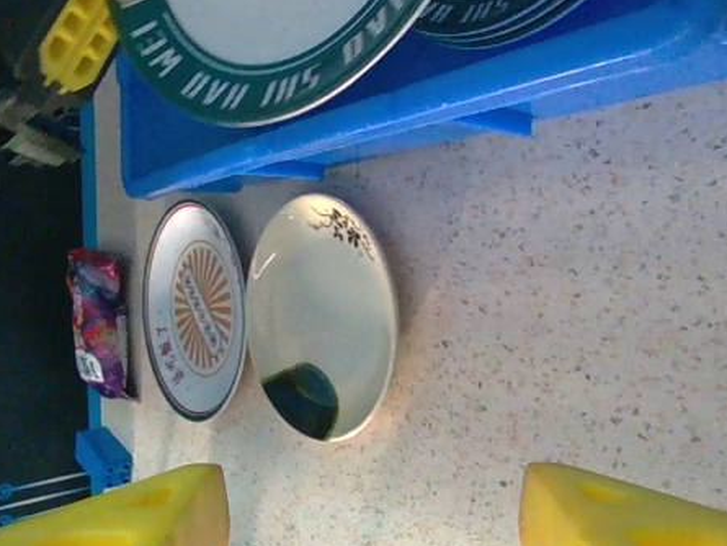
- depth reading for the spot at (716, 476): 23.9 cm
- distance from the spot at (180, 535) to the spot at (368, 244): 30.0 cm
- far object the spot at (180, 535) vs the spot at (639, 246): the spot at (639, 246)
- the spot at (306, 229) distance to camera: 41.8 cm
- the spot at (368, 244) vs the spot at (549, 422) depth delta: 7.6 cm
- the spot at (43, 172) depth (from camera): 75.9 cm
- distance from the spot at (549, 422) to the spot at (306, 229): 20.0 cm
